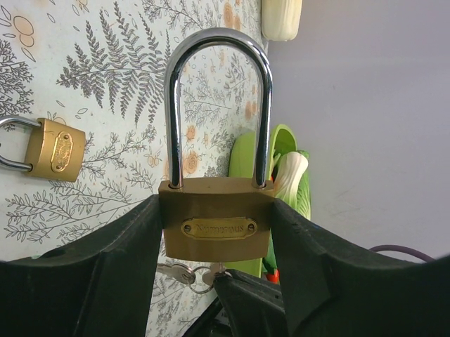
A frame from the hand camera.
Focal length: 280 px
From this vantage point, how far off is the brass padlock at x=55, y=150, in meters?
0.17 m
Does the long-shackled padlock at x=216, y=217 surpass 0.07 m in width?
no
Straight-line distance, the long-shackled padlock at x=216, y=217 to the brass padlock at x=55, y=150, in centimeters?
11 cm
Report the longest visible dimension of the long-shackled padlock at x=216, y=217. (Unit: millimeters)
112 mm
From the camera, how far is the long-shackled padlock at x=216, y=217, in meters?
0.14 m
